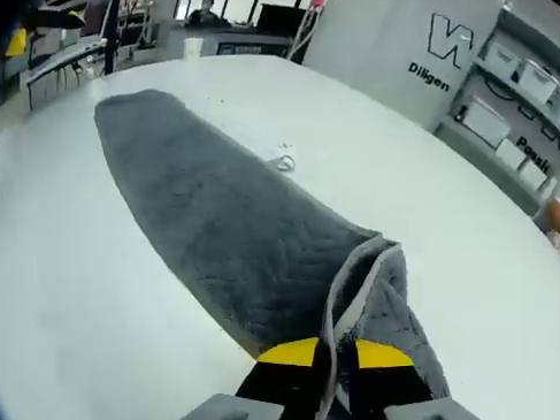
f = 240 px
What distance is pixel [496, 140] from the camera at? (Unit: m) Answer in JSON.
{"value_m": 1.317}
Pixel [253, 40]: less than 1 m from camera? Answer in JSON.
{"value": false}
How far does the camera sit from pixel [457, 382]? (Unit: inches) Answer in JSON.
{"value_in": 5.7}
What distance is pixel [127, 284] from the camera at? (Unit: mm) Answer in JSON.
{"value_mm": 172}
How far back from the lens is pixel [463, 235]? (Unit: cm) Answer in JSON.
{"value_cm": 31.9}
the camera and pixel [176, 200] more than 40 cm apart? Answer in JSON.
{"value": false}
